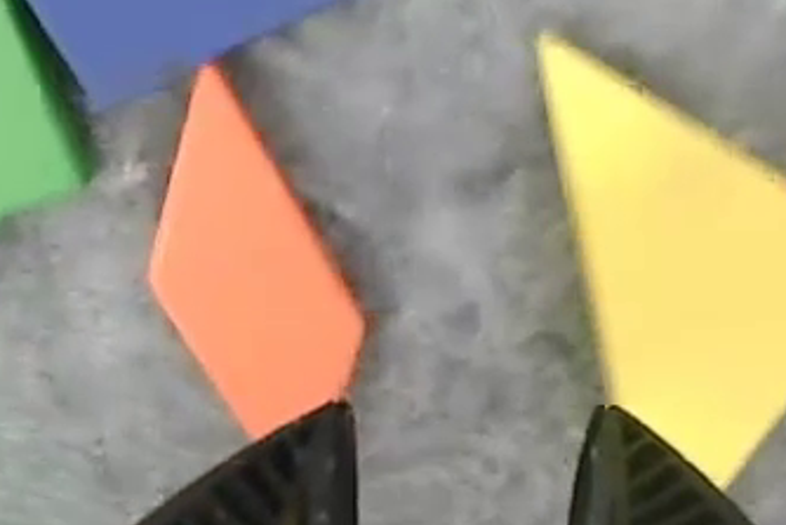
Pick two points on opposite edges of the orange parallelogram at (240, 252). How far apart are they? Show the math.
Physical size ≈ 2.7 cm
Endpoints: (160, 302), (306, 213)
Apparent size = √((306 - 160)² + (302 - 213)²) = 171 px
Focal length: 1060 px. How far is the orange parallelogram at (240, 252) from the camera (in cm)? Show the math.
Distance from the camera = focal length × physical size / apparent size = 1060 × 2.7 / 171 = 16.7 cm
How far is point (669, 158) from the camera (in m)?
0.165
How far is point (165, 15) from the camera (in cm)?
14.9
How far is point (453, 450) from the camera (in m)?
0.188
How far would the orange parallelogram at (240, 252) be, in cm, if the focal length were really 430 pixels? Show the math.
Distance from the camera = focal length × physical size / apparent size = 430 × 2.7 / 171 = 6.8 cm
